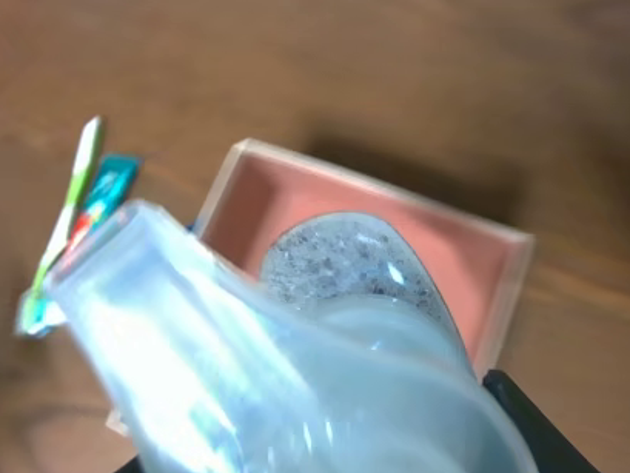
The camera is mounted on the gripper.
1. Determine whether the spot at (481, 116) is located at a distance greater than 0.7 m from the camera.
nope
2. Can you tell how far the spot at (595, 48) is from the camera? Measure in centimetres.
The camera is 38.8 cm from the spot at (595, 48).
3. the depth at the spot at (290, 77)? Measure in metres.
0.436 m.
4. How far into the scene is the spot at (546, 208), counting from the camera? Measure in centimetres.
About 36.7 cm from the camera.
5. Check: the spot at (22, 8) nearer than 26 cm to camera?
nope
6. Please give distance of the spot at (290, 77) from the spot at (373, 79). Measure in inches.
Best guess: 2.9 in.
